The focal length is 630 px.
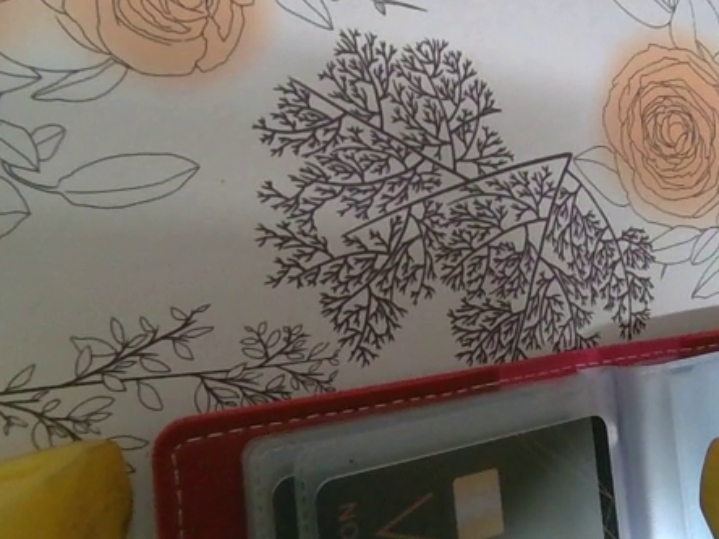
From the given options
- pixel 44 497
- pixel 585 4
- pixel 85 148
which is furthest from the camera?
pixel 585 4

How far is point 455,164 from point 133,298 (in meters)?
0.060

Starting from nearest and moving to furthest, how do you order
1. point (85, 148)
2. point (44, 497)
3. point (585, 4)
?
point (44, 497) → point (85, 148) → point (585, 4)

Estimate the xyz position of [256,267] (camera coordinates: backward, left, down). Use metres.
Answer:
(-0.108, 0.017, 0.000)

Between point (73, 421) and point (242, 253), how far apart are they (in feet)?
0.115

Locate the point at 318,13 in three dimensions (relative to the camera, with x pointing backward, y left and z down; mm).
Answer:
(-111, 7, -46)

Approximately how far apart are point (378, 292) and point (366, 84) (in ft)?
0.123

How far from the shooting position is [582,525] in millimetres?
118

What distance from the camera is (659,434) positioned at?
123 millimetres

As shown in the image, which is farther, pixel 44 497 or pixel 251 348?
pixel 251 348

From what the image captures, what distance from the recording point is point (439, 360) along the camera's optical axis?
116 mm

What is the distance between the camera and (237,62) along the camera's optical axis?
10.7 cm

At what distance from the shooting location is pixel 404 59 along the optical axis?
0.115 m

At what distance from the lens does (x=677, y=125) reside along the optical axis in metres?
0.131

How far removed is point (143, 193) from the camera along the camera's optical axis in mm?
103

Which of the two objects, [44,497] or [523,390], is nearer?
[44,497]

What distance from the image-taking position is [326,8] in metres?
0.111

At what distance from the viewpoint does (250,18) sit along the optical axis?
108 mm

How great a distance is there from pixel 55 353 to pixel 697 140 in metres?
0.131

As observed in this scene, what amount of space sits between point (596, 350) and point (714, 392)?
0.104 feet

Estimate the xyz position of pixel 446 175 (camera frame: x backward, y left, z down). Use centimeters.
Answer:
(-11.7, -1.6, -1.8)

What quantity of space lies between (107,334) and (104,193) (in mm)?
22

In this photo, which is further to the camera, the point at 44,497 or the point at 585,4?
the point at 585,4
